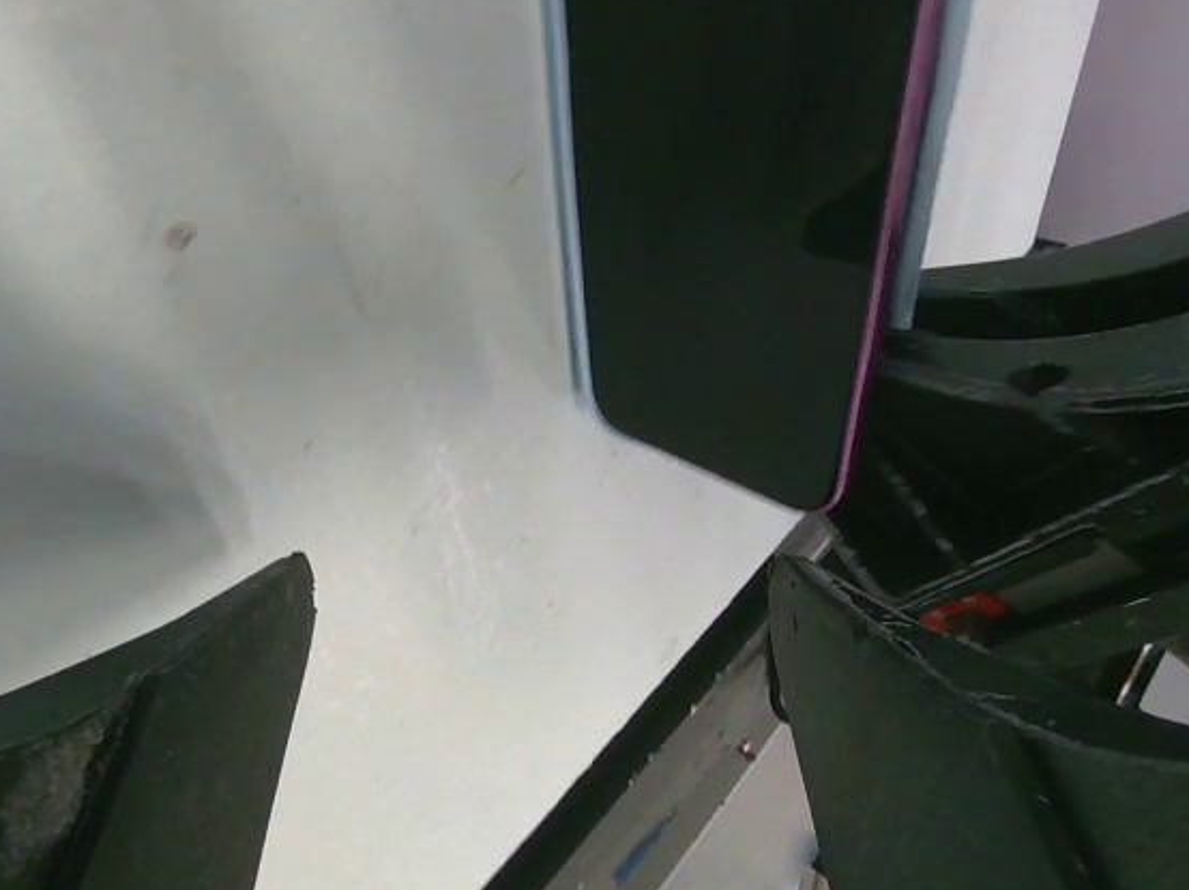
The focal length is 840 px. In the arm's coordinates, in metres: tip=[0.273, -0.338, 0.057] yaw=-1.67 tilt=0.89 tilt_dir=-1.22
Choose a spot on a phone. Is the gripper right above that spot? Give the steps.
Phone: pixel (743, 95)
Going straight down, the gripper lands at: (373, 479)
Gap right in the image ≈ 0.052 m
Gap up in the image ≈ 0.074 m
Image right, in the arm's axes = (cos(yaw), sin(yaw)) = (cos(-1.67), sin(-1.67)) = (-0.099, -0.995)
Image up, in the arm's axes = (-sin(yaw), cos(yaw)) = (0.995, -0.099)
Move = gap right × image right + gap up × image up = 0.052 × (-0.099, -0.995) + 0.074 × (0.995, -0.099) = (0.068, -0.059) m
Target = tip + move = (0.273, -0.338) + (0.068, -0.059) = (0.341, -0.397) m
Distance to move = √(0.068² + (-0.059)²) = 0.090 m
Lined up (within 0.02 m)? 0.090 ≥ 0.02, so no
